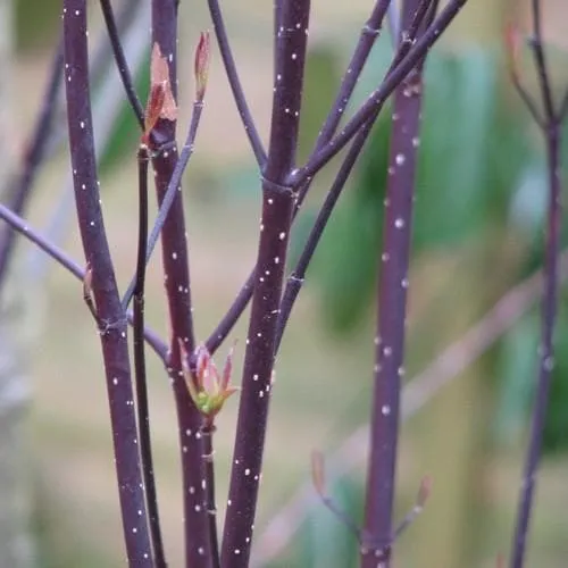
Input: Which of the twig at <140, 364> and the dark purple stem at <544, 351> is at the greater distance from the camera?
Output: the dark purple stem
Input: what is distance of the slender branch at <319, 231> to the camera
Answer in inches.
Output: approx. 17.8 inches
Input: For this image, determine the depth of the reddish bud scale at <158, 94>. Answer in inches.
Output: approx. 15.9 inches
Input: From the image, estimate how long the reddish bud scale at <158, 94> really is. Answer in inches.
Output: approx. 1.0 inches
